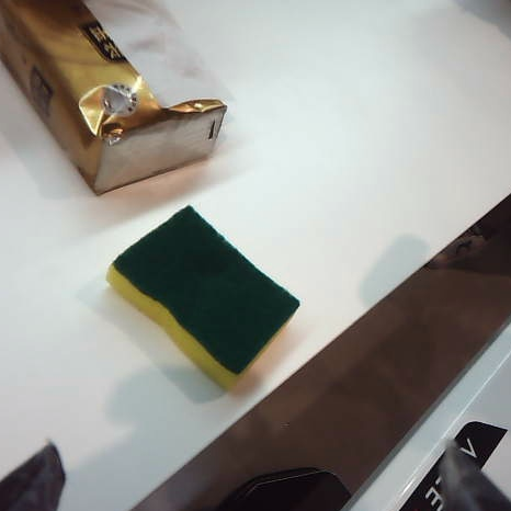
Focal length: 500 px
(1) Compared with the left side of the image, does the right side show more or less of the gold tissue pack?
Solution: less
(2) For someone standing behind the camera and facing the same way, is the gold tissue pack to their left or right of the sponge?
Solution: left
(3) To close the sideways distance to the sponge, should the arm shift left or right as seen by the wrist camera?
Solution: left
